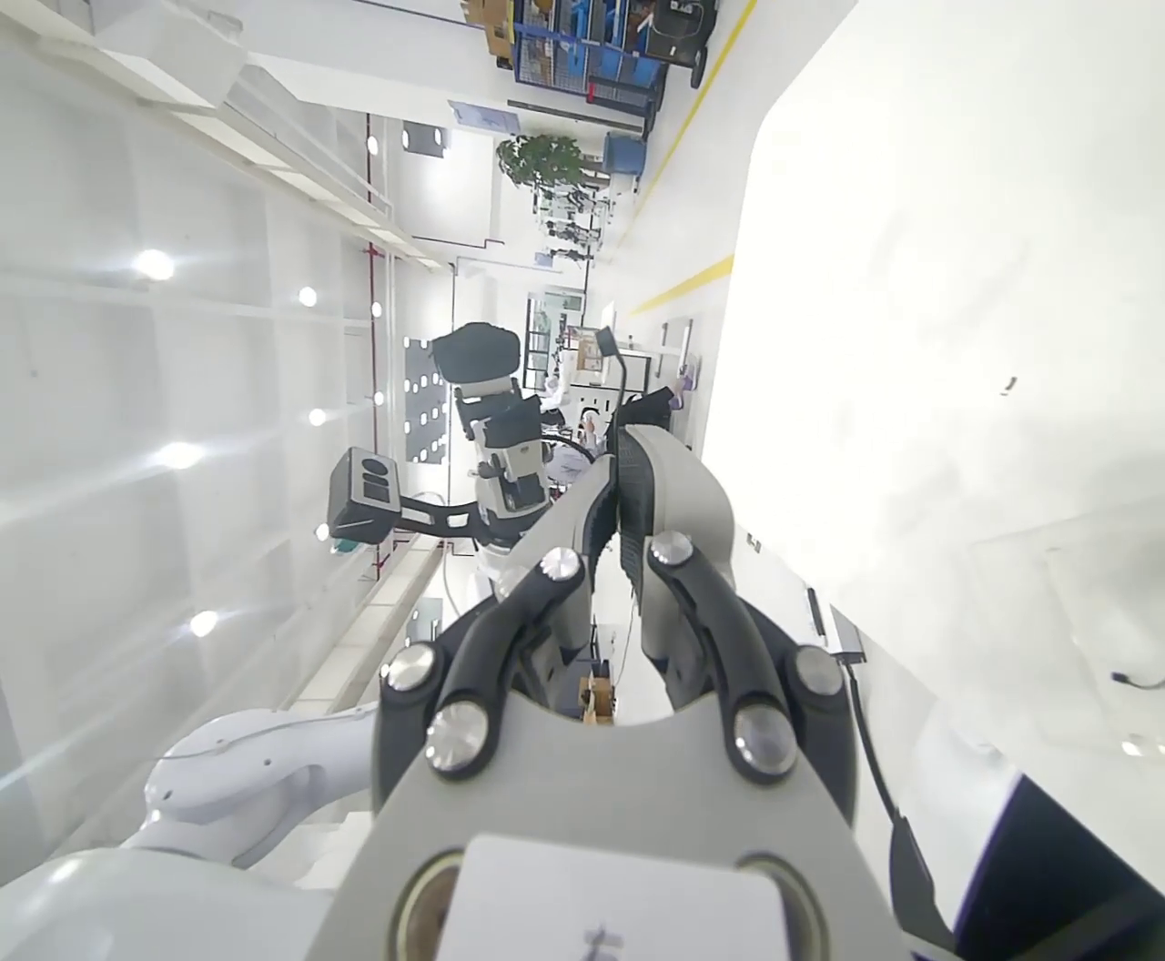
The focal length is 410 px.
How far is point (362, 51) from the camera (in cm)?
412.6
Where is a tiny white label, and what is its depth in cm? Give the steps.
Position in the image: (523, 899)
Edges: (453, 898), (779, 898)
Size in pixels = 779 - 453 = 326 px
True size ≈ 3.5 cm
Distance from the camera = focal length × true size / size in pixels = 410 × 3.5 / 326 = 4.4 cm
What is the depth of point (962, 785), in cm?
53.9
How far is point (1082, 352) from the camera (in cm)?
21.5
